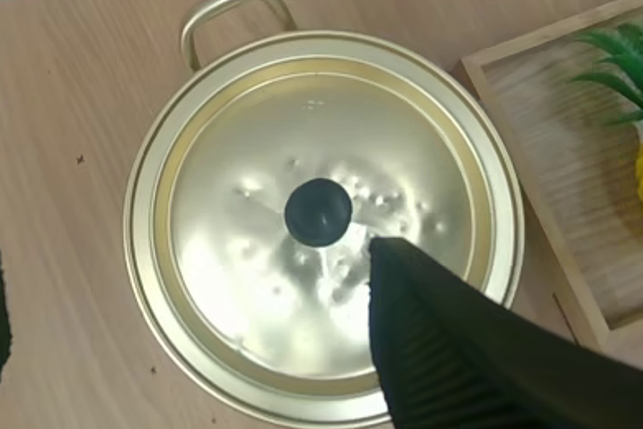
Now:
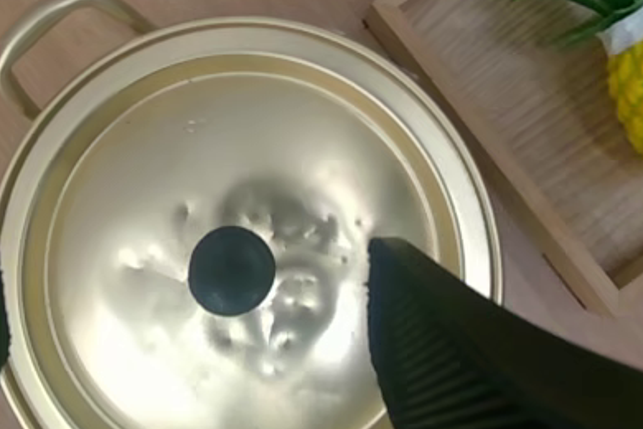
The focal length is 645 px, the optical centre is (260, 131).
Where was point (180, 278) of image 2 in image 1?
[277, 209]
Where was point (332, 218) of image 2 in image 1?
[400, 196]
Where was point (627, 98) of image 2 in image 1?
out of view
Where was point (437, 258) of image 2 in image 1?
[472, 249]
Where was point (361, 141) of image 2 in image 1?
[434, 148]
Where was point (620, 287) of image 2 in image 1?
[612, 329]
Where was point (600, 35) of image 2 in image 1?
[637, 124]
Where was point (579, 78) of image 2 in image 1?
[614, 159]
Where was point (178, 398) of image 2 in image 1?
[251, 300]
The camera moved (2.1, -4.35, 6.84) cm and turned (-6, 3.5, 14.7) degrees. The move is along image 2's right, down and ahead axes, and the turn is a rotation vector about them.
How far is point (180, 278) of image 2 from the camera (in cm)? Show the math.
Match in image 1: (277, 209)
Lens distortion: small
With the camera's turn undone = (277, 209) rotated by (6, -3.5, -14.7) degrees = (249, 140)
Parallax in y = 140 - 278 = -138 px
Pixels from centre = 140 - 131 = 9 px
Depth = (focal length * move down - pixels from centre * move ahead) / parallax = (645 * (-4.35) - 9 * 6.84) / (-138) = (-2805.75 - 61.56) / (-138) = -2867.31 / (-138) = 20.8 cm
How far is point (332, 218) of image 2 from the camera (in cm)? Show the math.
Match in image 1: (400, 196)
Lens distortion: small
With the camera's turn undone = (400, 196) rotated by (6, -3.5, -14.7) degrees = (362, 97)
Parallax in y = 97 - 218 = -121 px
Pixels from centre = 97 - 131 = -34 px
Depth = (focal length * move down - pixels from centre * move ahead) / parallax = (645 * (-4.35) - (-34) * 6.84) / (-121) = (-2805.75 - (-232.56)) / (-121) = -2573.19 / (-121) = 21.3 cm
